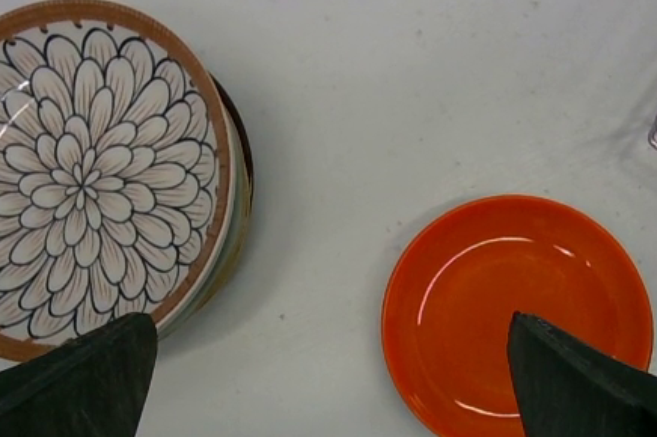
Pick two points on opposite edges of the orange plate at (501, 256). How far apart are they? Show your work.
Physical size ~ 14.9 cm
Edge pixels: (406, 400), (612, 236)
Size in pixels = sqrt((612 - 406)**2 + (400 - 236)**2) = 263 px
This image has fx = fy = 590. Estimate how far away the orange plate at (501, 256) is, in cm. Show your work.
Distance = focal length * physical size / size in pixels = 590 * 14.9 / 263 = 33.4 cm
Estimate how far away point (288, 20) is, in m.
0.392
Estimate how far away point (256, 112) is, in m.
0.388
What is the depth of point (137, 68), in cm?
33.9
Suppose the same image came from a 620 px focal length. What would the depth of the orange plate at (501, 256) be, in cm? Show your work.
Distance = focal length * physical size / size in pixels = 620 * 14.9 / 263 = 35.1 cm
